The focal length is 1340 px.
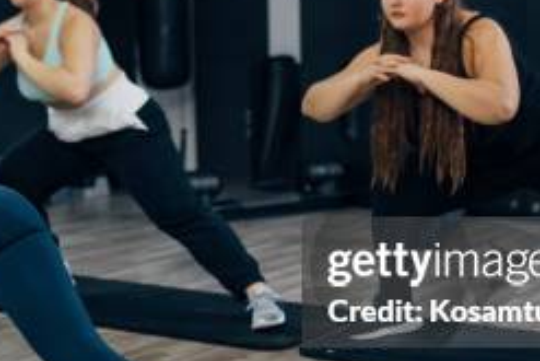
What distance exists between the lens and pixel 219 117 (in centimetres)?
728

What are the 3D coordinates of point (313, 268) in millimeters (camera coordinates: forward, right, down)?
(4788, 153, 309)

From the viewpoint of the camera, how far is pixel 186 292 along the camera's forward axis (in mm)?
4143

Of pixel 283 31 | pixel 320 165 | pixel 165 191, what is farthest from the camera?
pixel 283 31

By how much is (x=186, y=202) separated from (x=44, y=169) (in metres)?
0.43

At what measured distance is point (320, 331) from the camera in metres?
3.57

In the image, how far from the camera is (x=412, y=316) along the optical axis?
11.4 ft

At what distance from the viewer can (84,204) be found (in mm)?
6393

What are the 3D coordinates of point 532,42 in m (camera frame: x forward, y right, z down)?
(5.54, 1.07, -0.56)

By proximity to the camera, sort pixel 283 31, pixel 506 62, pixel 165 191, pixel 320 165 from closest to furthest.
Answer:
pixel 506 62
pixel 165 191
pixel 320 165
pixel 283 31

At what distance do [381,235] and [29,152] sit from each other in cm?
104

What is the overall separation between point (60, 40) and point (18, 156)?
0.41m

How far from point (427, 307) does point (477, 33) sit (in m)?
1.05

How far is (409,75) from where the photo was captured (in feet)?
9.29

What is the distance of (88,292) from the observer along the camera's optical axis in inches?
164

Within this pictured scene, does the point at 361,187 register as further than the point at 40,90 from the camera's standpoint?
Yes

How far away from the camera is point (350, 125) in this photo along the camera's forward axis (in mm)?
5993

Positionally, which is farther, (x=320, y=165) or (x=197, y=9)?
(x=197, y=9)

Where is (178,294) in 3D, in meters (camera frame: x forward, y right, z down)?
(4.11, -0.28, 0.35)

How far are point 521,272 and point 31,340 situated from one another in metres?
2.58

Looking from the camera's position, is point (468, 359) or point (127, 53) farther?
point (127, 53)

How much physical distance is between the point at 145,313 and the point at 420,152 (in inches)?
44.4

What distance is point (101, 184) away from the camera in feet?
22.4
